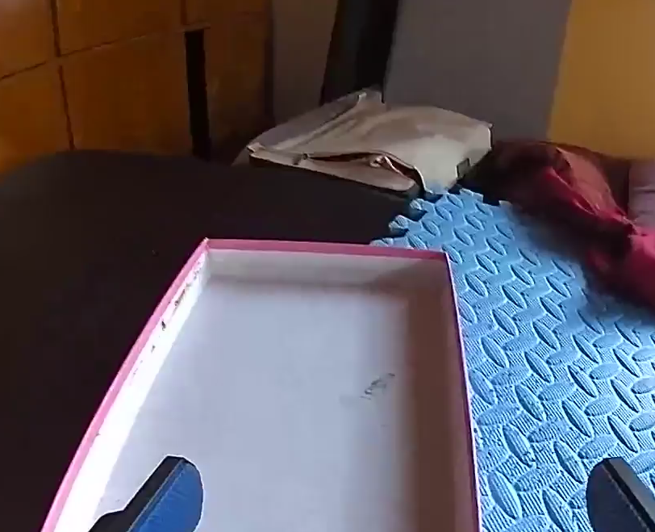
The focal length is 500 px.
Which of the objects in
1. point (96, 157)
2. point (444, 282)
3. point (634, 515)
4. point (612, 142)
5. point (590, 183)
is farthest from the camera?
point (612, 142)

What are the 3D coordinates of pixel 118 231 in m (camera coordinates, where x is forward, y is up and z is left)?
(0.523, 0.043, 0.237)

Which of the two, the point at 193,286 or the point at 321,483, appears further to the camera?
the point at 193,286

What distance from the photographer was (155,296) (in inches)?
16.13

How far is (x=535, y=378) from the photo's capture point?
0.948 feet

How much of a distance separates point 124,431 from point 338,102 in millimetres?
864

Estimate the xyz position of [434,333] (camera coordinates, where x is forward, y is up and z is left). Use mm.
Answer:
(321, -44, -71)

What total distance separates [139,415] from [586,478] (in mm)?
257

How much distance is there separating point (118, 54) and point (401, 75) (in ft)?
2.089

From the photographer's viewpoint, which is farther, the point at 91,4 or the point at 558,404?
the point at 91,4

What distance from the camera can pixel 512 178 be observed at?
2.404ft

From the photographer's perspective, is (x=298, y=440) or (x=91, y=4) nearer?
(x=298, y=440)

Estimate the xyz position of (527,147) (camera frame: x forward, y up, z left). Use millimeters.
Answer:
(675, 181, -289)

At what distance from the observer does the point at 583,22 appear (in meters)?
0.813

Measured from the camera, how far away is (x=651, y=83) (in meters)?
0.771

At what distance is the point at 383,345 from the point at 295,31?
1.344 m

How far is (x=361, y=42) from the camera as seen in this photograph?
3.650 ft

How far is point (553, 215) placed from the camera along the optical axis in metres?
0.467

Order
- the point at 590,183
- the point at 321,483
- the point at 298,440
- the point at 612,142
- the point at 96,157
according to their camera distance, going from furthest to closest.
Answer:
the point at 612,142 → the point at 96,157 → the point at 590,183 → the point at 298,440 → the point at 321,483

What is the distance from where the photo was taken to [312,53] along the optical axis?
1415 millimetres

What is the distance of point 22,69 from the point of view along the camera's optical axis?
2.509 feet

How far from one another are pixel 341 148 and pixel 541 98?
1.569ft

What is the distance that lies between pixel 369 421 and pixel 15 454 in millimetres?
238
